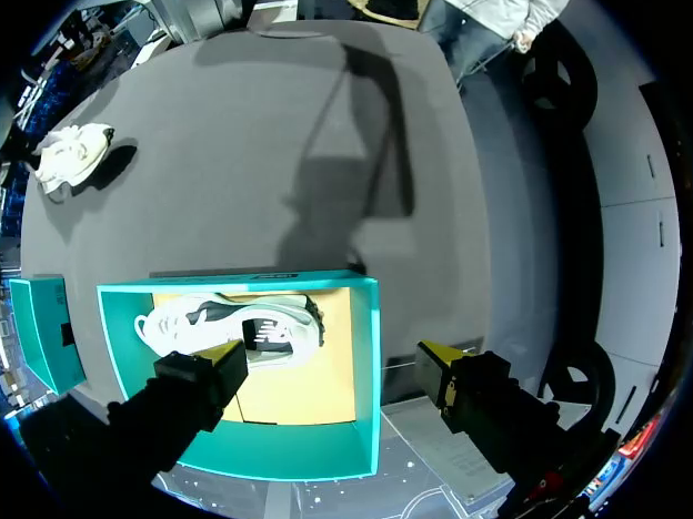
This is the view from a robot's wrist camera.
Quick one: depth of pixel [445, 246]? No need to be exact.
Roughly 391 mm
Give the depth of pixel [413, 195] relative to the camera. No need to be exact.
Roughly 382 mm
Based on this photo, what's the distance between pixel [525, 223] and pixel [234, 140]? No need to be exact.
Roughly 631 mm
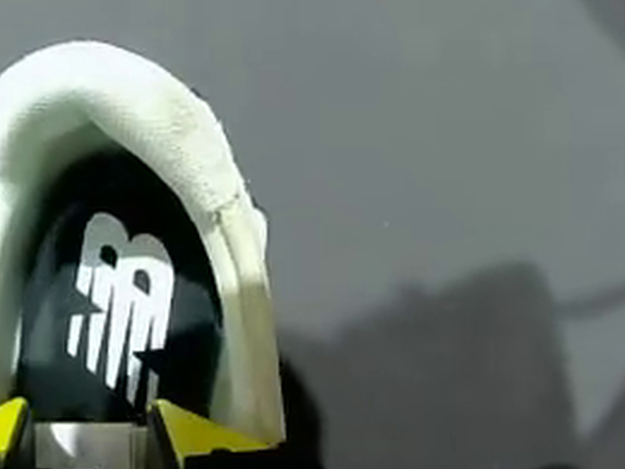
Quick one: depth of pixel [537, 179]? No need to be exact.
Roughly 240 mm
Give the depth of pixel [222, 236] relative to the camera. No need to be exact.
Roughly 99 mm
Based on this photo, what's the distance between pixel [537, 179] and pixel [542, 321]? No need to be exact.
Roughly 66 mm
